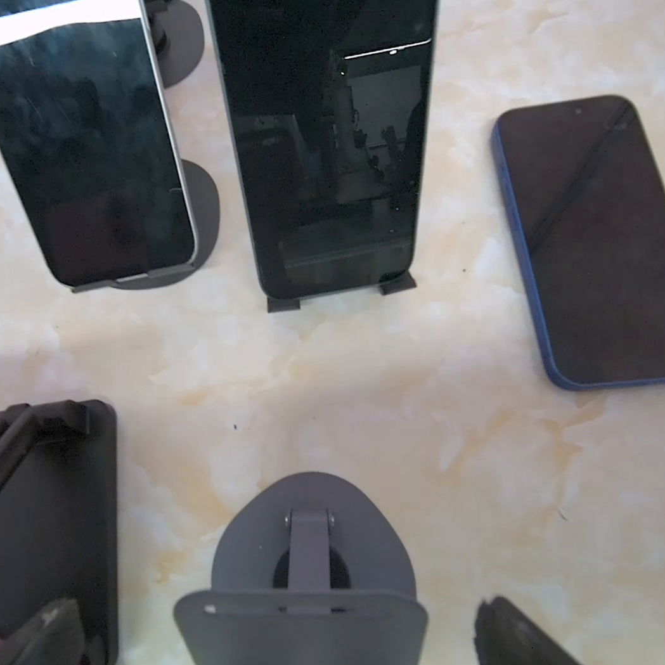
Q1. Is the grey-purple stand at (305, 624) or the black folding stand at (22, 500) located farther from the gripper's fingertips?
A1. black folding stand

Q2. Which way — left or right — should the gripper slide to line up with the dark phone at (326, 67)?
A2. right

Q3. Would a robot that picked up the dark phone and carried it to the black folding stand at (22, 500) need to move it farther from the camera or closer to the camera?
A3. farther

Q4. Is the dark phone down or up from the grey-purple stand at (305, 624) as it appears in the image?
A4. up

